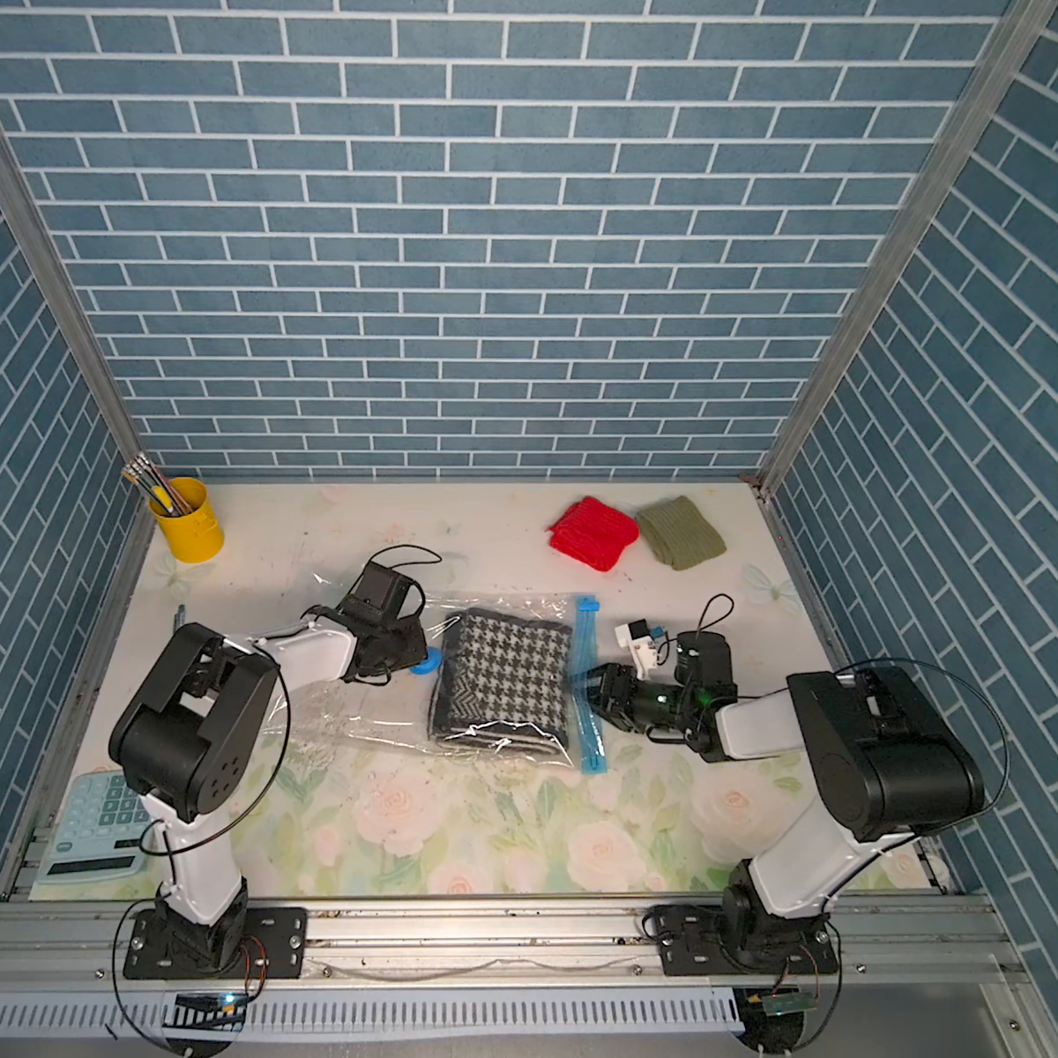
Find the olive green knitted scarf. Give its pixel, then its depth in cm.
(676, 530), 110.1 cm
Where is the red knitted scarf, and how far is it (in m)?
(594, 533), 1.101 m
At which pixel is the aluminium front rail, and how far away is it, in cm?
(951, 982), 75.4 cm
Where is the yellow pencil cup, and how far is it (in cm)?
(196, 537), 105.5 cm
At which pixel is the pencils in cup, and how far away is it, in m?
(144, 472), 1.021 m
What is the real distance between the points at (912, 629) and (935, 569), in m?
0.093
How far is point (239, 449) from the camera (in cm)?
121.8
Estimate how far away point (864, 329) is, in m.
0.997
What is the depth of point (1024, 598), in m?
0.727
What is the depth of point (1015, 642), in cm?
74.1
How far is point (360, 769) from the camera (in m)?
0.884
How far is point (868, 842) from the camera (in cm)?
50.2
